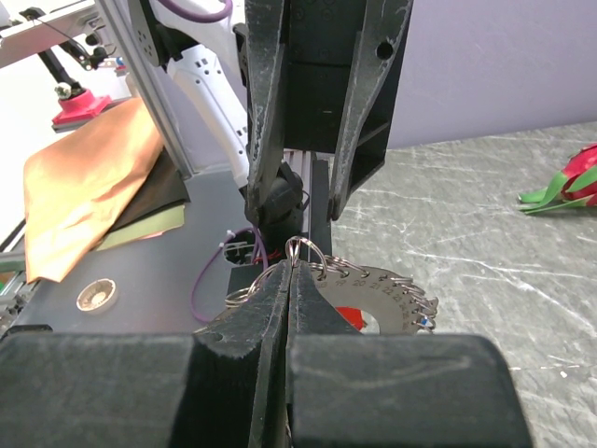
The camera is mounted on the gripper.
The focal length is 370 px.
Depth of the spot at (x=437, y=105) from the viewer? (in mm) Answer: Estimated at 770 mm.
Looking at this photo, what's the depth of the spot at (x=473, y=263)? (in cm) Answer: Roughly 53.5 cm from the viewpoint.
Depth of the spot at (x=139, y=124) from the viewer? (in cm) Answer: Around 90.1 cm.
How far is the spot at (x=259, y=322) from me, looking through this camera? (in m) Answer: Roughly 0.085 m from the viewpoint.
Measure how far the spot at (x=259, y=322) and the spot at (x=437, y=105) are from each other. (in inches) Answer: Roughly 31.1 in.
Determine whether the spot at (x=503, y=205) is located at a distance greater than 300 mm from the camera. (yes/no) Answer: yes
